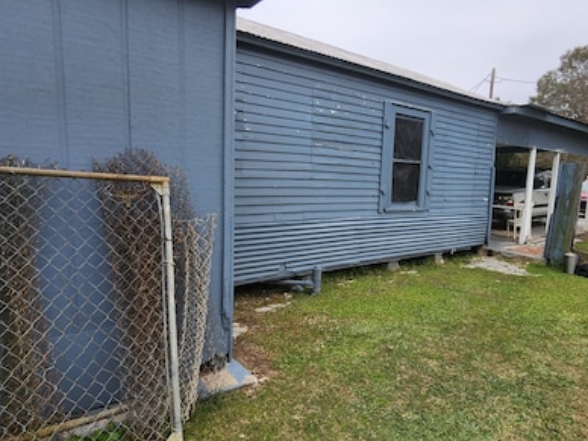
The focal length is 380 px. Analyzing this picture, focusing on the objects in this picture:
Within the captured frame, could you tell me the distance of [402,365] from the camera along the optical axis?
2.73 meters

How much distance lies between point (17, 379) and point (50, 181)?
35.6 inches

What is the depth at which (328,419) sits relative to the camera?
83.8 inches

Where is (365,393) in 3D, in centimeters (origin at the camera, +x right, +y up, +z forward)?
(47, -110, 238)

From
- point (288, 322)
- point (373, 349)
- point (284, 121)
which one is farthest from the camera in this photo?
point (284, 121)

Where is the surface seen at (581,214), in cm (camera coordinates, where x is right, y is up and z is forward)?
(1030, 22, 1266)

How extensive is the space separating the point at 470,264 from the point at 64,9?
241 inches

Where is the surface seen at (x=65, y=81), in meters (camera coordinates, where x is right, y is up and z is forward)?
(-1.08, 0.67, 2.01)

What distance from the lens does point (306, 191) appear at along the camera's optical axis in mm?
4702

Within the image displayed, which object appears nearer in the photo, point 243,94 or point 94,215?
point 94,215

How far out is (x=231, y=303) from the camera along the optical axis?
2.71 meters

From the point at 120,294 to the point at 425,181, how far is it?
15.9 ft

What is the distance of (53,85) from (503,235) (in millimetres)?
9205

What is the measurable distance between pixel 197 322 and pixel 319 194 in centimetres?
272

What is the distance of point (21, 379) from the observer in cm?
185

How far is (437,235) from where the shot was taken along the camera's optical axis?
6229 mm

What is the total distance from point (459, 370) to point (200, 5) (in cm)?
295

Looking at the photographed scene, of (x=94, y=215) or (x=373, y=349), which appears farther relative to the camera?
(x=373, y=349)

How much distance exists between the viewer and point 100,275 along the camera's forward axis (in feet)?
6.83

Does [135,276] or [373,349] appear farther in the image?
[373,349]

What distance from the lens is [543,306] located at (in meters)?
4.02

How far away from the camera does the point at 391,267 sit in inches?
227

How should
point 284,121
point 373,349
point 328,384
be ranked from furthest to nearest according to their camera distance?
point 284,121, point 373,349, point 328,384
